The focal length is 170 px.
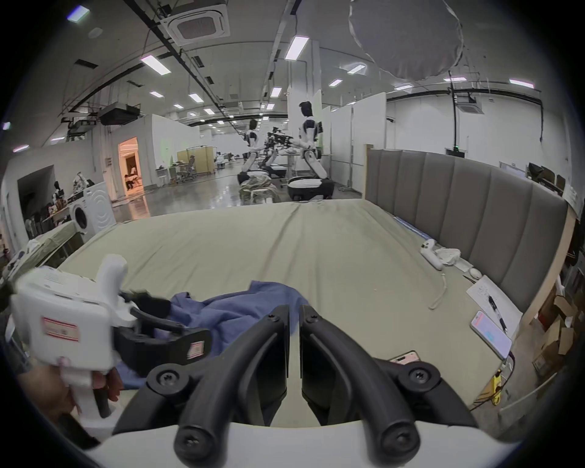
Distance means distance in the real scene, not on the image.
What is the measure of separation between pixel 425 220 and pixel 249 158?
3.748 m

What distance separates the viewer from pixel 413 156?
0.619 m

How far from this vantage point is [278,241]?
606mm

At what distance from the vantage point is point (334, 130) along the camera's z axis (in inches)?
140.25

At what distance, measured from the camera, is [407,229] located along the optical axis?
67.1 cm

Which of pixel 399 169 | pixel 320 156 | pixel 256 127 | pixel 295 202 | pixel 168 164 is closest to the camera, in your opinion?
pixel 399 169

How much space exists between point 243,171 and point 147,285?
3.781 meters

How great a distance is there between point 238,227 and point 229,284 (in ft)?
1.190

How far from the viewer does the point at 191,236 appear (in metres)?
0.653

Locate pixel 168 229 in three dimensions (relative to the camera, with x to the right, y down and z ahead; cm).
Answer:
(-62.8, -2.6, 73.3)

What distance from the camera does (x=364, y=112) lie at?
233.5 cm

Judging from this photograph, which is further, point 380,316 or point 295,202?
point 295,202

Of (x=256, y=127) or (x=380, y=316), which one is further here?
(x=256, y=127)

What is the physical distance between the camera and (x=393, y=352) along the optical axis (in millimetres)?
231

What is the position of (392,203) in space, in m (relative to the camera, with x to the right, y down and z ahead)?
(0.538, -0.163, 0.828)

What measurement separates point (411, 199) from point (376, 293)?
0.564 m

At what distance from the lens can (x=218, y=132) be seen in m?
6.495

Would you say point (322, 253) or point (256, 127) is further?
point (256, 127)

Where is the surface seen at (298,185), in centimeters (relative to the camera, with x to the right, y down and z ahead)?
(8.9, -71.8, 248.1)

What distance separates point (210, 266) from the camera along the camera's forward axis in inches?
18.64

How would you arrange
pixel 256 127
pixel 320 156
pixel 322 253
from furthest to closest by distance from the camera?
pixel 256 127 → pixel 320 156 → pixel 322 253

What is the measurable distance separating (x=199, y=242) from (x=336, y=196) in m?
2.744

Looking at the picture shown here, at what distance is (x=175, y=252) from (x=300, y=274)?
460mm
